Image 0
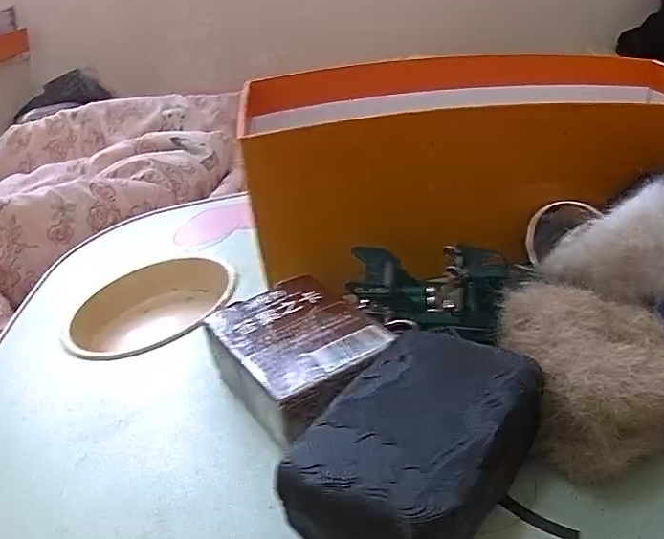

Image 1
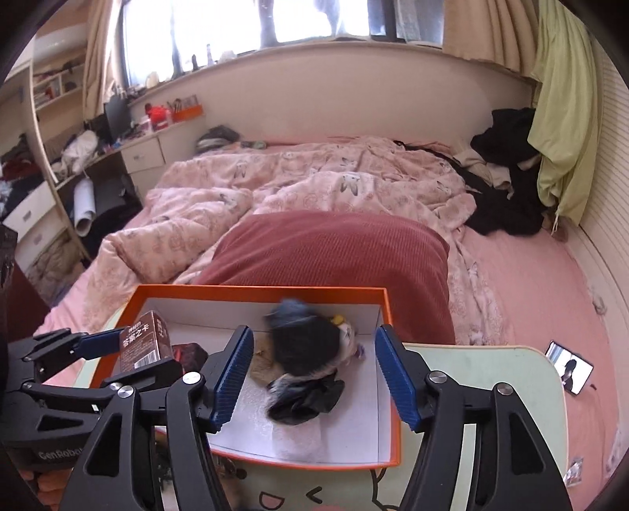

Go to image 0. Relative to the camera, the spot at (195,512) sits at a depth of 14 cm.
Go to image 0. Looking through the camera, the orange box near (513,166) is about 20 cm away.
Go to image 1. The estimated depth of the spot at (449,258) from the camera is 50 cm.
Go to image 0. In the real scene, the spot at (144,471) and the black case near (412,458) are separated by 9 cm, point to point.
